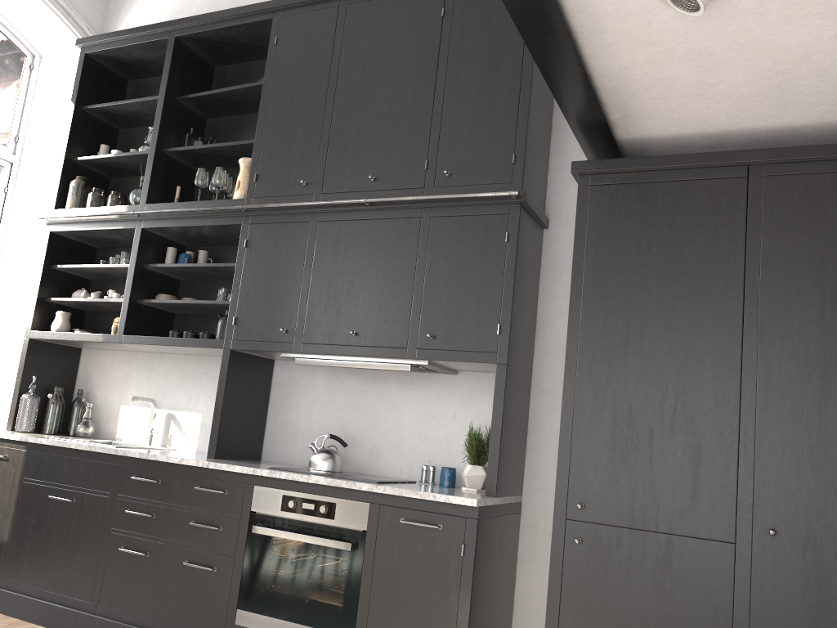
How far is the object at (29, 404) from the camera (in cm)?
449.6
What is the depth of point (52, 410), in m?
4.527
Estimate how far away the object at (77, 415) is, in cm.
470.0
